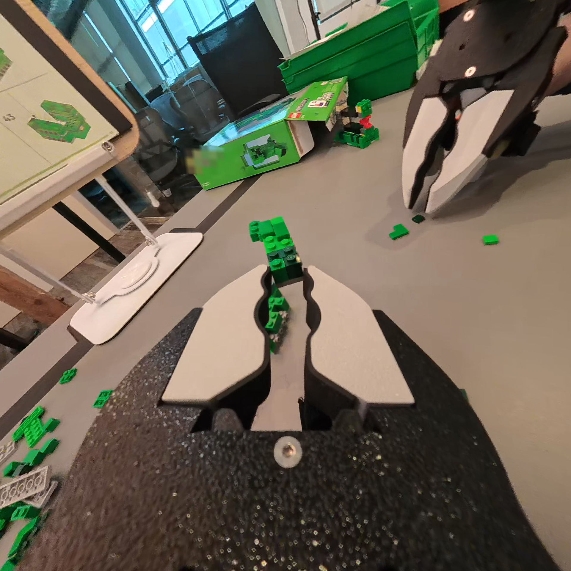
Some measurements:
1. I want to know how far pixel [22, 382] is from the camera.
[A] 336 millimeters
[B] 197 millimeters
A
2. If you stretched a string from pixel [446, 222] straight to pixel [22, 382], how long would it be?
[A] 384 millimeters
[B] 565 millimeters
B
3. Can you tell how far pixel [563, 139] is from the camera?
[A] 230 millimeters
[B] 119 millimeters
A
4. Is pixel [446, 222] less than 500 millimeters from the camera?
[A] No
[B] Yes
B
5. Taking depth into account, what's the distance between pixel [530, 181] and pixel [544, 250]?
[A] 52 millimeters
[B] 18 millimeters
[C] 88 millimeters
[D] 31 millimeters
C
6. dist pixel [38, 188] to pixel [563, 139]?
[A] 275 millimeters
[B] 555 millimeters
B
7. how much further back is pixel [38, 188] compared to pixel [544, 250]
[A] 107 millimeters
[B] 57 millimeters
A
8. Say the depth of pixel [530, 181].
[A] 405 millimeters
[B] 770 millimeters
[C] 213 millimeters
[D] 1463 millimeters
C
